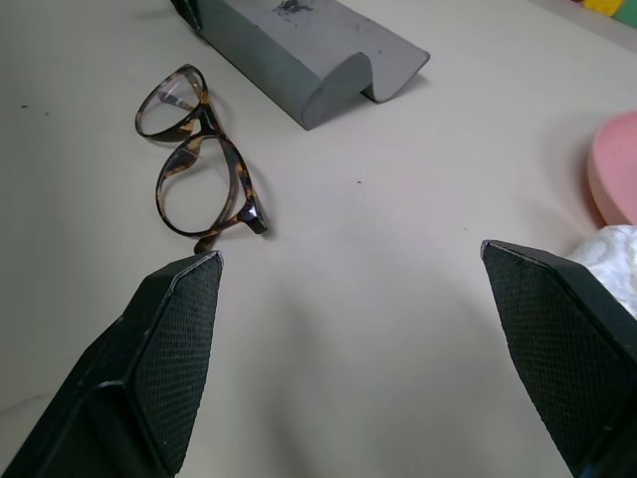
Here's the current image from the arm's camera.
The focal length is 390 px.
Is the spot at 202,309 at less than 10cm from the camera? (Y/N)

Y

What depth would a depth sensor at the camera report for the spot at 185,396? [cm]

7.4cm

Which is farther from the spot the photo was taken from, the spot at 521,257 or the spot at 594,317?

The spot at 521,257

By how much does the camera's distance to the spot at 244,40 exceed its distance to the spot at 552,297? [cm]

18.1cm

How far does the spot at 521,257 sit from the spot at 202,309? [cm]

7.0cm

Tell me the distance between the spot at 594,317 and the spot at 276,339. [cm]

11.5cm

